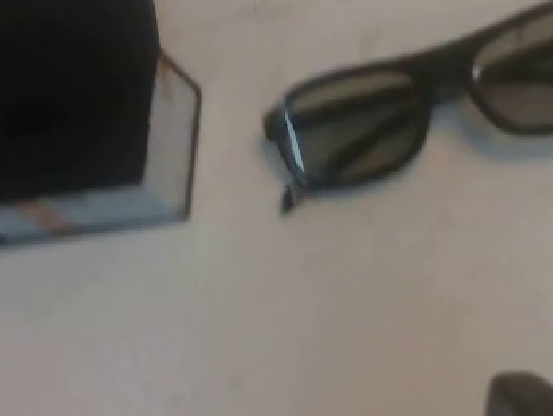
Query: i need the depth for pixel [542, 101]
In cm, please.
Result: 35.8 cm.
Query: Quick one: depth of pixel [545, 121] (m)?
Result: It's roughly 0.355 m from the lens.
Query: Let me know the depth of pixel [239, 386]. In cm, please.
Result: Roughly 37.2 cm from the viewpoint.
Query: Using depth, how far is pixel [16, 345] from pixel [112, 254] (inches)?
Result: Roughly 2.4 in in a straight line.
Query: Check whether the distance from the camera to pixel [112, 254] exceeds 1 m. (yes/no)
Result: No.
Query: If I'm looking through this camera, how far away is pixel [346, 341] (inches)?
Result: Estimated at 14.2 in.
